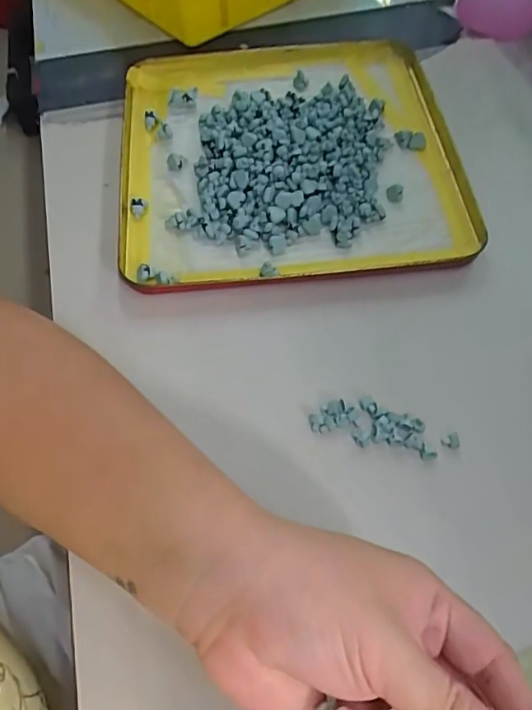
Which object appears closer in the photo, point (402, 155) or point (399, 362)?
point (399, 362)

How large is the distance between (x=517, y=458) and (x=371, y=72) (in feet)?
1.20

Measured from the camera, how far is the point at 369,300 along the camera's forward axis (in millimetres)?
339

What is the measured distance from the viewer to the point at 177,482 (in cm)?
21.2

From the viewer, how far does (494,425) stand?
0.980 ft

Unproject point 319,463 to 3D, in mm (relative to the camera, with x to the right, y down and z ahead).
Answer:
(29, 58, 291)

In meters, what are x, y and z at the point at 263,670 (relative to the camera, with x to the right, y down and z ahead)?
(-0.001, 0.107, 0.184)

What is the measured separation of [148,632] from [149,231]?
24.9cm

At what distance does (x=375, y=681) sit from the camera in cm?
17.1

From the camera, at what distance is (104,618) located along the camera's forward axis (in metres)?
0.24

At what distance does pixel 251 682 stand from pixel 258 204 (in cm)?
28.0

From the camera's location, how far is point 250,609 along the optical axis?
17.9 cm

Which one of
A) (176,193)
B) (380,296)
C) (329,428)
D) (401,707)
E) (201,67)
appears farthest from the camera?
(201,67)

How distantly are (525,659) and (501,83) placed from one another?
1.418ft

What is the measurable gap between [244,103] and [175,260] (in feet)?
0.48

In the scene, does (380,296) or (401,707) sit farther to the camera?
(380,296)

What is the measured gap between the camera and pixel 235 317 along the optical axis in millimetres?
339

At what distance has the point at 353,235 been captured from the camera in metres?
0.36

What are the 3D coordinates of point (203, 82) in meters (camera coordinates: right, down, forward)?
(-0.051, -0.223, 0.444)

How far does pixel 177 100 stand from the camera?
43.2cm

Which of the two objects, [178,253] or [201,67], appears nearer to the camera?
[178,253]

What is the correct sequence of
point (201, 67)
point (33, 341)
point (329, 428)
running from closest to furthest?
point (33, 341) < point (329, 428) < point (201, 67)

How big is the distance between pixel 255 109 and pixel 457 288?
0.690ft
